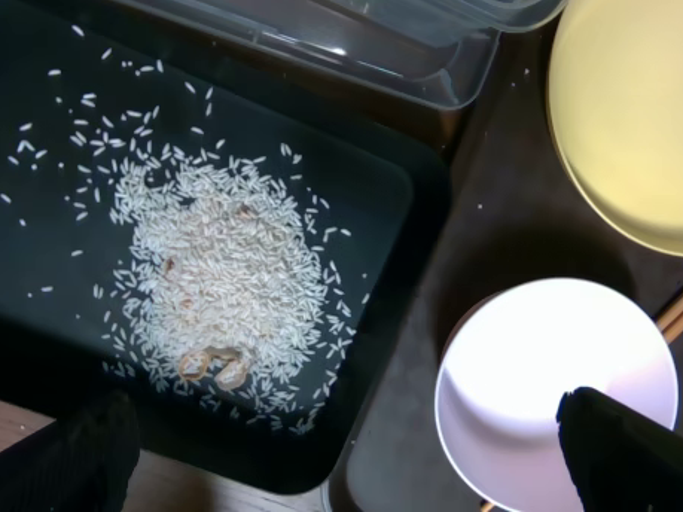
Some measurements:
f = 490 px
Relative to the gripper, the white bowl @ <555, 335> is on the right.
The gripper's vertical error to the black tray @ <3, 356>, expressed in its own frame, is 93 millimeters down.
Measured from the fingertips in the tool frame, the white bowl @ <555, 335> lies 121 millimeters right, 96 millimeters down and 156 millimeters forward.
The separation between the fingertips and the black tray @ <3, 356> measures 243 millimeters.
